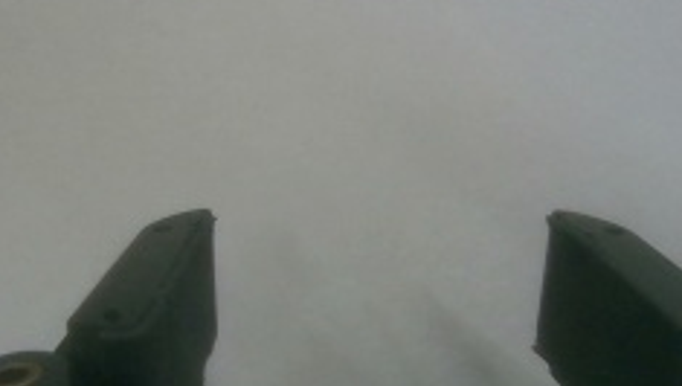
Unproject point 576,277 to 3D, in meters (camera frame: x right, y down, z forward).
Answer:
(0.034, 0.012, 0.092)

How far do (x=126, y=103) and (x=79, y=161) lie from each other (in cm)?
2.2

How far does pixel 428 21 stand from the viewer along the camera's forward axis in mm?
192

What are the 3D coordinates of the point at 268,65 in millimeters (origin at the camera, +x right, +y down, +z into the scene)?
(-21, -37, 184)

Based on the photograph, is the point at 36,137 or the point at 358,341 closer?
the point at 358,341

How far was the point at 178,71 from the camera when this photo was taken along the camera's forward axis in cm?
18.3

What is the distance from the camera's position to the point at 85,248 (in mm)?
152

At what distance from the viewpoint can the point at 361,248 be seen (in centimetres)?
15.1

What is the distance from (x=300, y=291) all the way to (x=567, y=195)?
7.1cm

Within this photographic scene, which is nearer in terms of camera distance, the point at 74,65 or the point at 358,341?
the point at 358,341

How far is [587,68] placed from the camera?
182 mm

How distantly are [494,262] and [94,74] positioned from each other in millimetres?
124

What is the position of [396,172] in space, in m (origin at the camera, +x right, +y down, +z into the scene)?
(0.014, -0.005, 0.163)

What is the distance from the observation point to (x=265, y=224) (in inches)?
6.10

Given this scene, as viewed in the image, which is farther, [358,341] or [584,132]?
[584,132]

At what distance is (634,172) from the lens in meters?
0.162

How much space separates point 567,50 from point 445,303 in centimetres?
8.9

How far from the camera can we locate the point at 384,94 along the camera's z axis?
177 mm

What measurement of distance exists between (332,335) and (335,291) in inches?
0.41

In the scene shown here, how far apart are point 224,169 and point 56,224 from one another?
0.044 metres

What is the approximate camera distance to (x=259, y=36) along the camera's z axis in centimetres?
19.0
